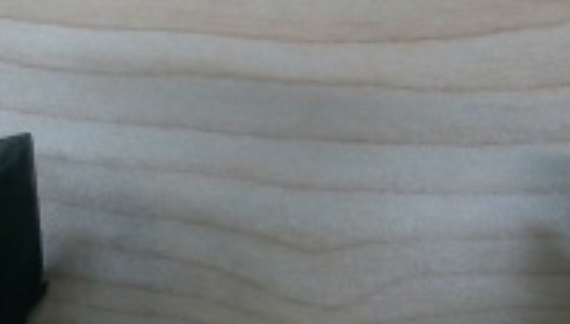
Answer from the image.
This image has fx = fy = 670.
Please determine how far apart the surface at (269, 273) and the surface at (177, 180) are. In mm, please.
=> 21 millimeters
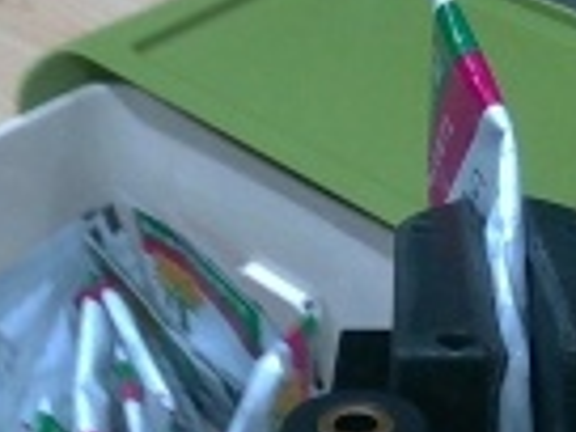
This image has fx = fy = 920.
Please determine how far apart the surface at (336, 14) and the surface at (44, 277) are.
(A) 115 millimeters
(B) 169 millimeters
(C) 79 millimeters
(D) 247 millimeters
=> (A)
